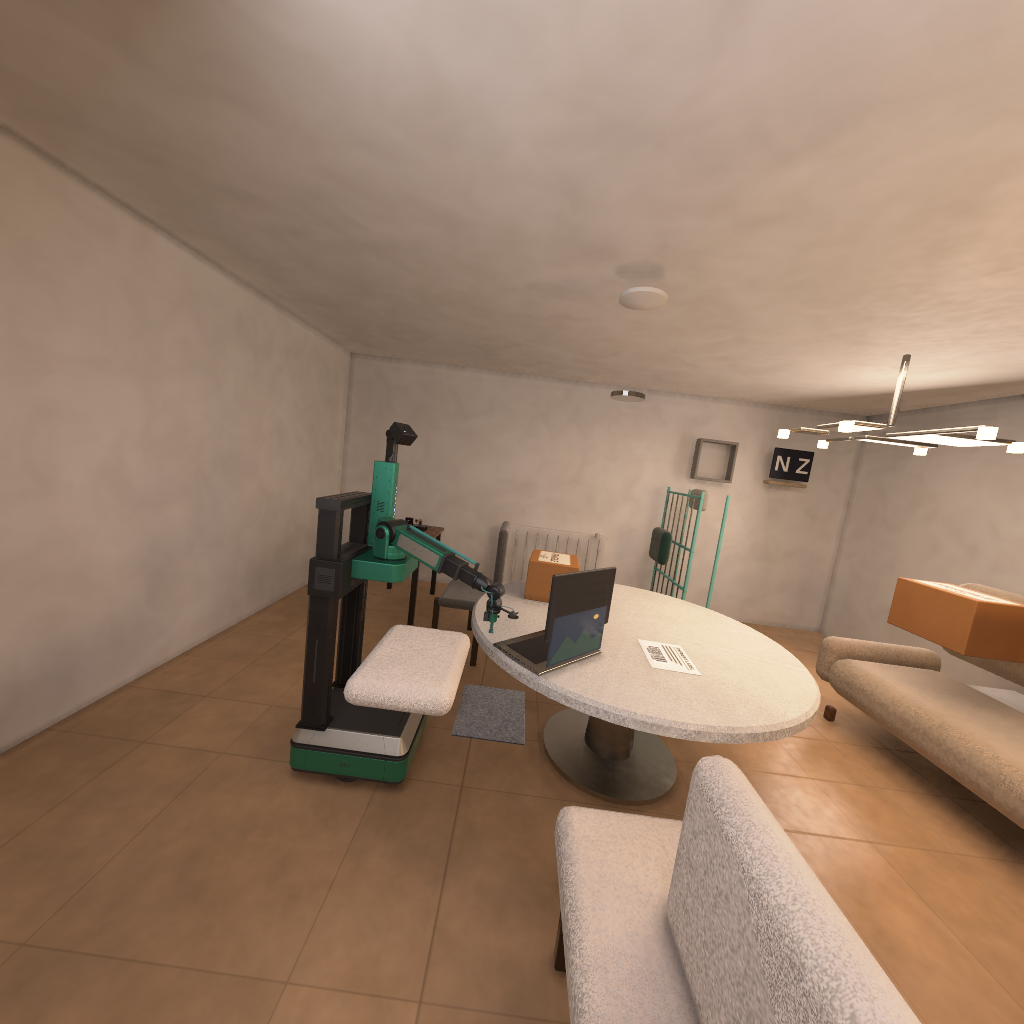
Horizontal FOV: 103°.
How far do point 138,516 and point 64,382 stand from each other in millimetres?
789

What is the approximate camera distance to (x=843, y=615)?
466.7cm

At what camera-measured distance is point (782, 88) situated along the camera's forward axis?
3.452 feet

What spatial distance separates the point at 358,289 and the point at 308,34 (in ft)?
5.980

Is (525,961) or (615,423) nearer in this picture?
(525,961)

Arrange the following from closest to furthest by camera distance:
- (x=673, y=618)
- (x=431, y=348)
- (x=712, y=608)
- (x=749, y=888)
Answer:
(x=749, y=888) < (x=673, y=618) < (x=431, y=348) < (x=712, y=608)

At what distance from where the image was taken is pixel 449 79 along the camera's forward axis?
114.5cm

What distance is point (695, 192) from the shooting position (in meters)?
1.464

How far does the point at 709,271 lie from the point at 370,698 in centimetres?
237.7

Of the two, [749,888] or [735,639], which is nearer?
[749,888]

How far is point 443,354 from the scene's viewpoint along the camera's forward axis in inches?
169.67

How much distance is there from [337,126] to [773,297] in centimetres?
215.9

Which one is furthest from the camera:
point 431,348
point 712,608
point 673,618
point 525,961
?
point 712,608

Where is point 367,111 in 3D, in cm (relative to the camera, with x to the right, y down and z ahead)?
(-46.3, -128.3, 129.0)

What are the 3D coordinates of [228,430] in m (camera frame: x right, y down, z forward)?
(-2.101, -0.604, 2.984)

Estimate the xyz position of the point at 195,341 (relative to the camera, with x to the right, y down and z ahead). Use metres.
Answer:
(-2.042, -1.100, 2.599)

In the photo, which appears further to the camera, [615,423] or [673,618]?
[615,423]

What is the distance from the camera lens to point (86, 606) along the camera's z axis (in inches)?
83.97

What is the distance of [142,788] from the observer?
1756 mm

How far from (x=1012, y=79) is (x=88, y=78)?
261.0 cm

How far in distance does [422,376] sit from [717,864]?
4825 mm

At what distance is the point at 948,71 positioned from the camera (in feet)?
3.159

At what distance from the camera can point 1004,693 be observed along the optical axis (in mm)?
2764
